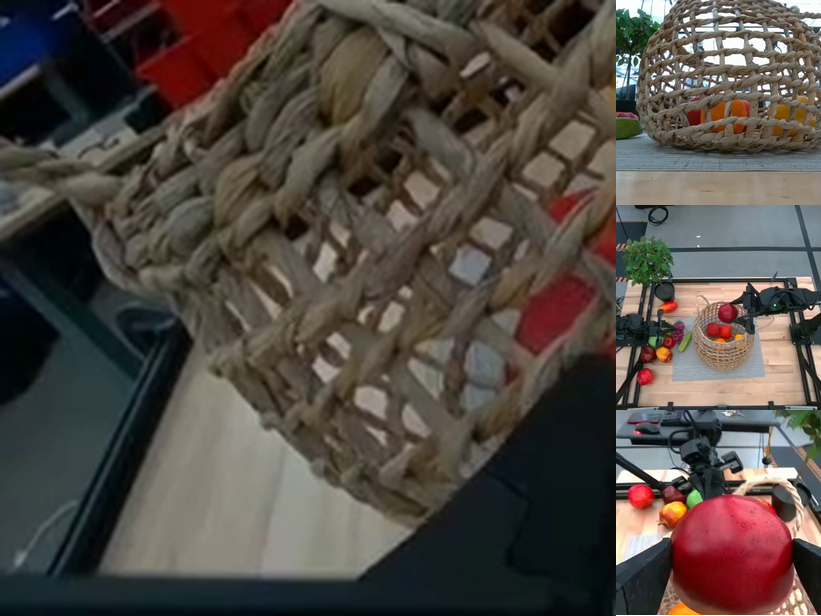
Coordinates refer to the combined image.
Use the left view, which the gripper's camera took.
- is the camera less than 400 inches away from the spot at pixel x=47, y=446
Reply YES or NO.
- YES.
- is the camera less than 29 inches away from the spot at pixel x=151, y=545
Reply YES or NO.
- YES.
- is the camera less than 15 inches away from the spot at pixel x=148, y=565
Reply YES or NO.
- NO.
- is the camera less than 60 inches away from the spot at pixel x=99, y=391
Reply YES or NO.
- NO.
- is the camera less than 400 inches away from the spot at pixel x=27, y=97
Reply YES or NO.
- YES.
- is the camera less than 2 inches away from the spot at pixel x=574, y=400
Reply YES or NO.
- NO.
